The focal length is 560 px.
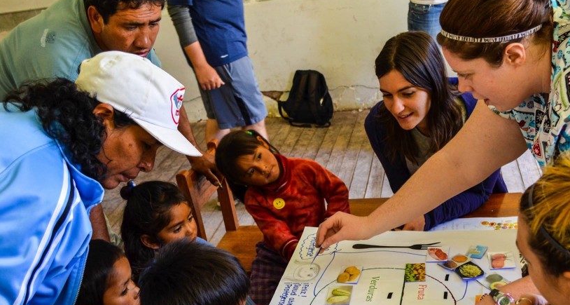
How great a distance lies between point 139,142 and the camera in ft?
4.25

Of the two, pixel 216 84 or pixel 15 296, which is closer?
pixel 15 296

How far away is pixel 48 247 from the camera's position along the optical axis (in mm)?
1099

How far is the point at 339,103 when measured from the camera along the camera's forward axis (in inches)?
183

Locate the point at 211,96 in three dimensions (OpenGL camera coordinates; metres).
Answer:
(-0.41, 0.31, -3.18)

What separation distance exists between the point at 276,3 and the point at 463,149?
315cm

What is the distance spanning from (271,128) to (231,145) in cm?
264

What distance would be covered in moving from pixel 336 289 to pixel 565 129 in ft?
2.08

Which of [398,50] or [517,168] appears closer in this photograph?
[398,50]

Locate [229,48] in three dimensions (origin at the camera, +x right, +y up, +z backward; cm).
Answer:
(-30, 57, -308)

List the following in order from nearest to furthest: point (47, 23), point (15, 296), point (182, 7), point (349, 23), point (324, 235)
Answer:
point (15, 296) < point (324, 235) < point (47, 23) < point (182, 7) < point (349, 23)

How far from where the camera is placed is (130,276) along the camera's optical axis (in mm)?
1550

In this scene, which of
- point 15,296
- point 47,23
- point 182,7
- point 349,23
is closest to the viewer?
point 15,296

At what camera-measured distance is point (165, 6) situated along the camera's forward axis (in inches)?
179

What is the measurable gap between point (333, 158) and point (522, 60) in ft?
8.67

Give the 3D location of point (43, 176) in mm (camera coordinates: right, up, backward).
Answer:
(-471, -47, -1114)

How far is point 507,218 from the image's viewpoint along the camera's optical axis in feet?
5.28

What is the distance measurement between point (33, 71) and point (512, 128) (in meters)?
1.45

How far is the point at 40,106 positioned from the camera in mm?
1228

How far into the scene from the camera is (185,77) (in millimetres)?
4766

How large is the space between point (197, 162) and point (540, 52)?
4.11 feet

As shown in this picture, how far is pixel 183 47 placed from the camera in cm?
300

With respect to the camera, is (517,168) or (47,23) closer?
(47,23)
